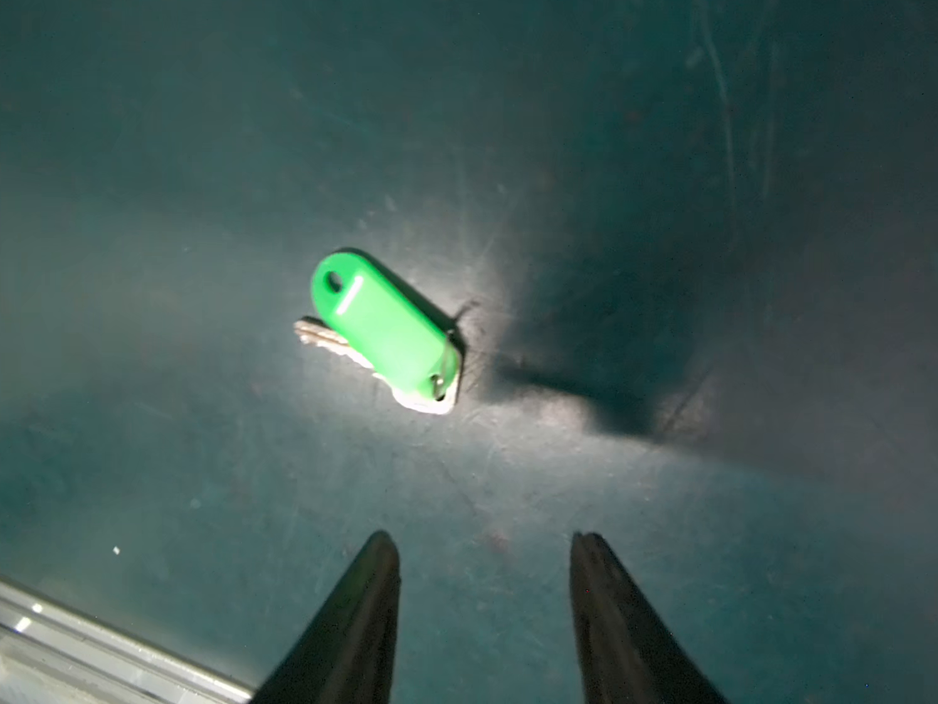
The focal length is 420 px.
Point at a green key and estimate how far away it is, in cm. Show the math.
Pixel: (364, 307)
Edge pixels: (311, 284), (458, 378)
Apparent size = sqrt((458 - 311)^2 + (378 - 284)^2) = 174 px
Real size: about 5.0 cm
Distance = focal length * real size / apparent size = 420 * 5.0 / 174 = 12.1 cm
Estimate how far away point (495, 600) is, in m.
0.150
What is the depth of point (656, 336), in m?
0.106
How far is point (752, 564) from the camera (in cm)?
11.9
